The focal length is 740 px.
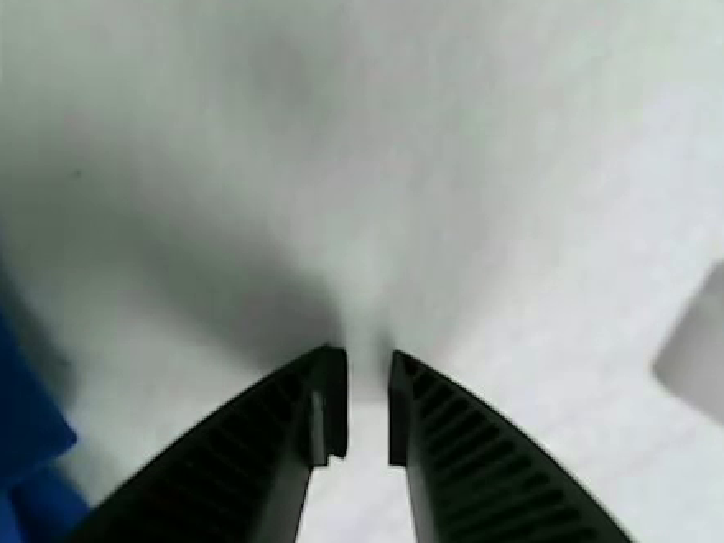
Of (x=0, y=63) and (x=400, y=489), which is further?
(x=400, y=489)

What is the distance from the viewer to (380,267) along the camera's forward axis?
130 mm

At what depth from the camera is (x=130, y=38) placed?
0.114 meters

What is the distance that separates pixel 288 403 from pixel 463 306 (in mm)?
38

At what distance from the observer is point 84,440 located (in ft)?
0.452

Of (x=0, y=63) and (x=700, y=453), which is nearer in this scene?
(x=0, y=63)

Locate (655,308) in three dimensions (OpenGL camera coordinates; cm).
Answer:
(5.4, -0.7, -13.6)

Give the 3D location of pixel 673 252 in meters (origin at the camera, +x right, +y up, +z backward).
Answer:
(0.056, 0.003, -0.133)

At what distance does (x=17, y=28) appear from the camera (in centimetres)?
11.2

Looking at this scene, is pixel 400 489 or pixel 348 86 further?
pixel 400 489

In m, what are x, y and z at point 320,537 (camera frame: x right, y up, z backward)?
(-0.008, -0.053, -0.151)

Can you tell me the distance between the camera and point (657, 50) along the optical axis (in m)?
0.120

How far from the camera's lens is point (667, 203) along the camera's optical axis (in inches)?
5.09

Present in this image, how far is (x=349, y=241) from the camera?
5.03 inches

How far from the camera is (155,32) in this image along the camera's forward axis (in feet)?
0.372

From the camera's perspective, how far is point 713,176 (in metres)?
0.128

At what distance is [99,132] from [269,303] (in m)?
0.039

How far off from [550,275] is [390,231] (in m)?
0.030

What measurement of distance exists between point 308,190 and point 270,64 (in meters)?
0.021

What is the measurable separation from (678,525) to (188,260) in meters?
0.115

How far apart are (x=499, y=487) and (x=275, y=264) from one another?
54mm
